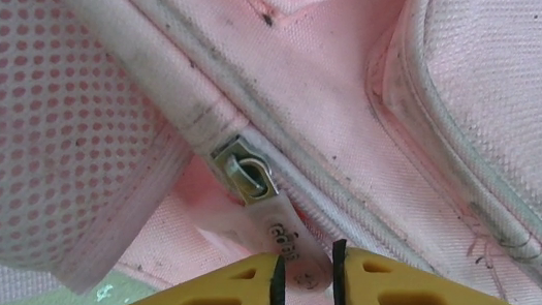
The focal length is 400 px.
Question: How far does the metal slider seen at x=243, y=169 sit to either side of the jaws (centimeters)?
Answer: Measured sideways from the fingers, the position of the metal slider seen at x=243, y=169 is 1.4 cm to the left.

